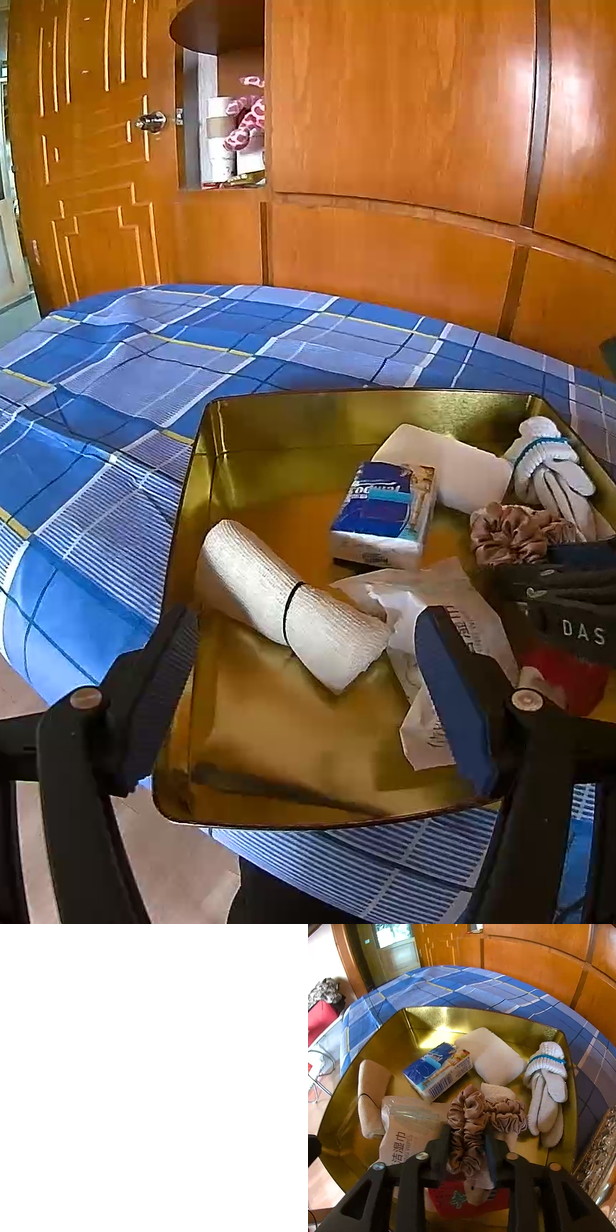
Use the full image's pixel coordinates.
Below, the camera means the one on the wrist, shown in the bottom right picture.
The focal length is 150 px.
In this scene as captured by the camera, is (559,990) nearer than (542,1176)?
No

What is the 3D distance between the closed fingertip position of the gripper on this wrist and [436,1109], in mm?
39

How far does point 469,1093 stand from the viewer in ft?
0.417

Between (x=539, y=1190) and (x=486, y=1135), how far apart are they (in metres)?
0.055

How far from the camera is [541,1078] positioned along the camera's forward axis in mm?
140

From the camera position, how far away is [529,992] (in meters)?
0.328

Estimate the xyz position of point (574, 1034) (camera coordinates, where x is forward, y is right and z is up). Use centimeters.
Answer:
(23.0, 23.3, 9.7)

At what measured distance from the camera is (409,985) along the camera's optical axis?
0.429m

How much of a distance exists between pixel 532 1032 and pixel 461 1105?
15.2cm

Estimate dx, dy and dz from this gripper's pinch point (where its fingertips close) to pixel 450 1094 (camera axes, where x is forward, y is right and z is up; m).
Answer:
(0.054, -0.020, 0.026)

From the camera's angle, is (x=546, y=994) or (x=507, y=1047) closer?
(x=507, y=1047)

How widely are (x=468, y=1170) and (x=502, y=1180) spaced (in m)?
0.041

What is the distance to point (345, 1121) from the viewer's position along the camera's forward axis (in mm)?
165

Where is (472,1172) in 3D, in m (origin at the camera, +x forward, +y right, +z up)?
(0.092, 0.008, -0.070)

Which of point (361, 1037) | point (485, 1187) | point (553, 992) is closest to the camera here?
point (485, 1187)

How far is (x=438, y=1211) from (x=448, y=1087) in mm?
132

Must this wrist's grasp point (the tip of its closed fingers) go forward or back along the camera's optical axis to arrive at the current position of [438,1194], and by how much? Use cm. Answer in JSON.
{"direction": "back", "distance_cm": 3.7}

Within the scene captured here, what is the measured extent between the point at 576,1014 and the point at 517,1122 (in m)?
0.368

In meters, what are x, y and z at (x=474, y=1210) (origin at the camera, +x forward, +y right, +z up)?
(0.082, 0.009, -0.106)

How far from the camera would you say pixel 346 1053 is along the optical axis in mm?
268

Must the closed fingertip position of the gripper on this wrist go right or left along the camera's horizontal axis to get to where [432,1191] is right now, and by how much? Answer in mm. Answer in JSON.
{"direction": "left", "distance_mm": 30}

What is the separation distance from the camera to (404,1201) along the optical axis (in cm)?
4.1

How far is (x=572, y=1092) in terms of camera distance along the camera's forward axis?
0.118m

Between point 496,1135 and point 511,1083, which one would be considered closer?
point 496,1135

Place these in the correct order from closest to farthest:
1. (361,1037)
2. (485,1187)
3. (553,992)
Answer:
1. (485,1187)
2. (361,1037)
3. (553,992)

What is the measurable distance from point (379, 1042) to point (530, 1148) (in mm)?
264

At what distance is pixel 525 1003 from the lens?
290mm
